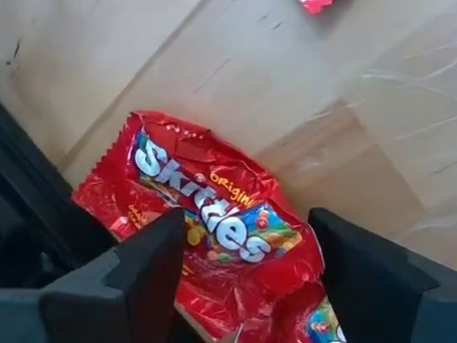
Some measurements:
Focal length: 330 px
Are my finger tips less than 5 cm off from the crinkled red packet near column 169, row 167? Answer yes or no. Yes.
